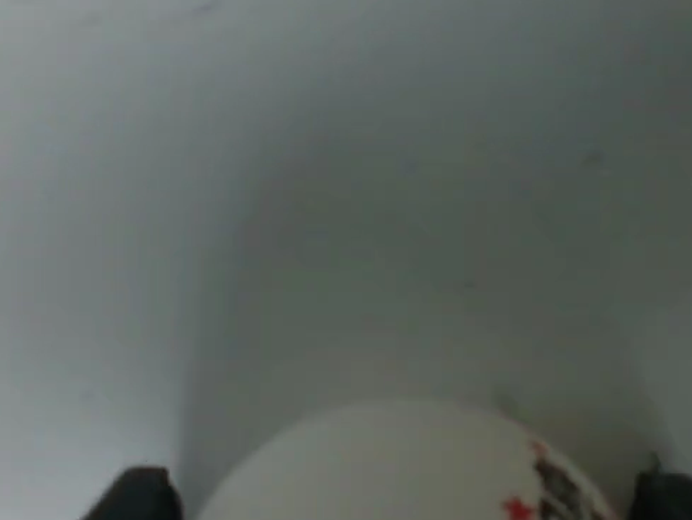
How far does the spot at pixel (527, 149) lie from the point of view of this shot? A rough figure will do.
about 0.11 m
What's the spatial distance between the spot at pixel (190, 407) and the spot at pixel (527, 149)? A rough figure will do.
about 0.04 m
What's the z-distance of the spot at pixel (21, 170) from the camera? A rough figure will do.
about 0.12 m
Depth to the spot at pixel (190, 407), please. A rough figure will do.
about 0.12 m
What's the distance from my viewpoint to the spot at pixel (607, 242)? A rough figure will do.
about 0.11 m
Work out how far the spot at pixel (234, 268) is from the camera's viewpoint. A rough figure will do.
about 0.12 m
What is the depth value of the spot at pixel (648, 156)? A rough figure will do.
about 0.11 m
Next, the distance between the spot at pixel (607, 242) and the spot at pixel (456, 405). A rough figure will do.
about 0.02 m
